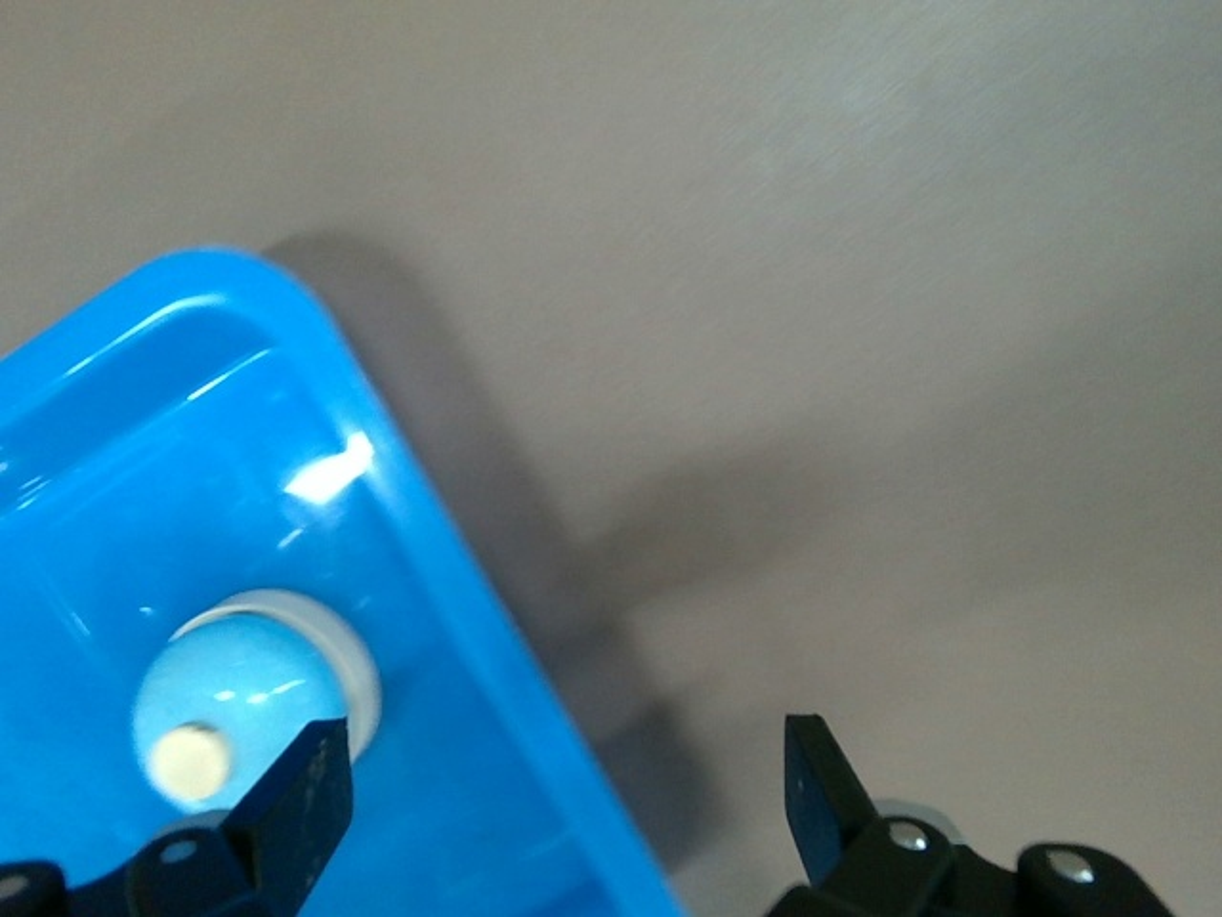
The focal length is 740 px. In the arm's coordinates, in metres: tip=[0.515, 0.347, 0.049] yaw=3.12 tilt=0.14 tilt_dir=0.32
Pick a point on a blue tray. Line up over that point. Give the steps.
Blue tray: at (163, 415)
Going straight down, the gripper lands at: (602, 633)
Offset right in the image ≈ -0.128 m
Offset up in the image ≈ 0.065 m
Image right, in the arm's axes = (cos(yaw), sin(yaw)) = (cos(3.12), sin(3.12)) = (-1.000, 0.022)
Image up, in the arm's axes = (-sin(yaw), cos(yaw)) = (-0.022, -1.000)
Move = offset right × image right + offset up × image up = -0.128 × (-1.000, 0.022) + 0.065 × (-0.022, -1.000) = (0.127, -0.068) m
New position = tip + move = (0.515, 0.347) + (0.127, -0.068) = (0.642, 0.279) m
Length of the move = √(0.127² + (-0.068)²) = 0.144 m
Lined up already (within 0.02 m)? 0.144 ≥ 0.02, so no
